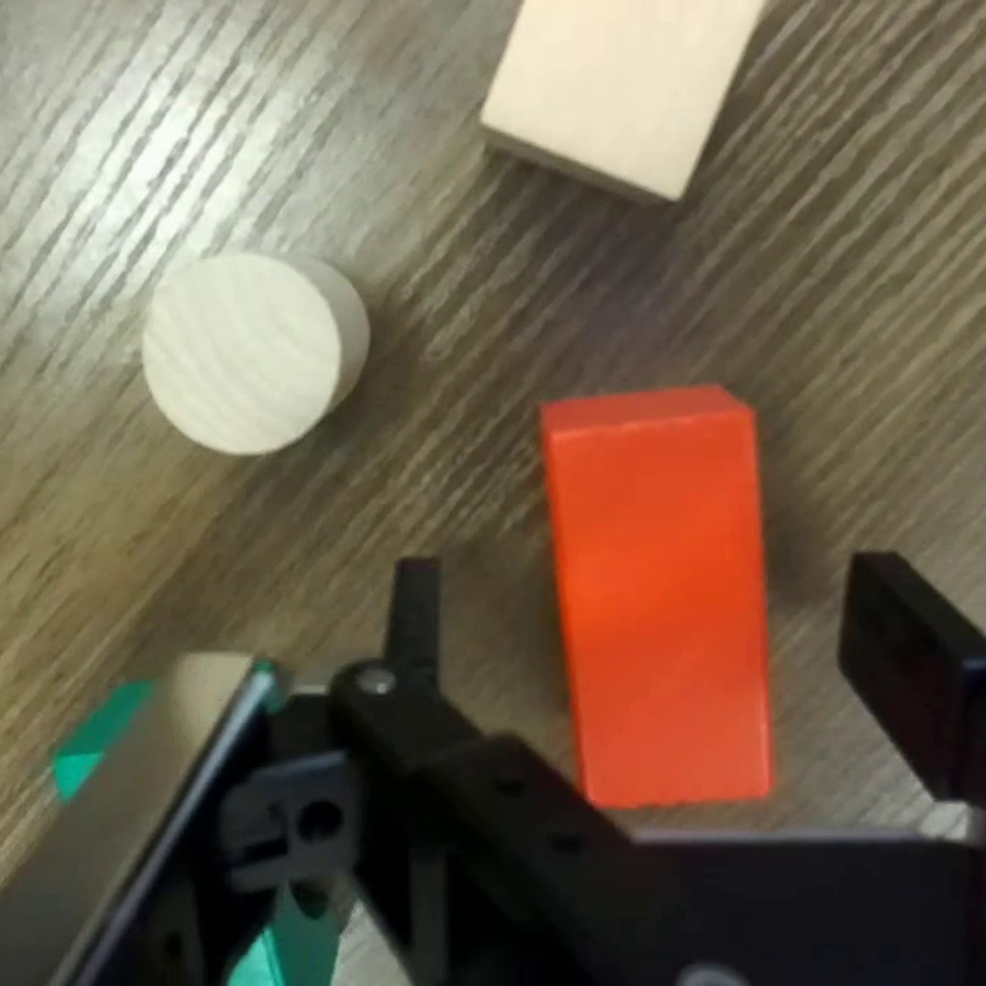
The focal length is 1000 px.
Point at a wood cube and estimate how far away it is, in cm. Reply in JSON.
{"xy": [621, 88], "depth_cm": 13.1}
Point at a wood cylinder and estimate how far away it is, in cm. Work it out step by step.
Position in the image: (244, 355)
Edge pixels: (242, 457), (265, 252)
Size in pixels = sqrt((265 - 242)**2 + (457 - 252)**2) = 206 px
Real size ~ 2.9 cm
Distance from the camera = focal length * real size / size in pixels = 1000 * 2.9 / 206 = 14.1 cm
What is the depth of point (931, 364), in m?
0.167
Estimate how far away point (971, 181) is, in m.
0.160
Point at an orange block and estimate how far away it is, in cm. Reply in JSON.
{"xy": [663, 603], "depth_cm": 14.2}
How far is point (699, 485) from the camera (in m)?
0.139
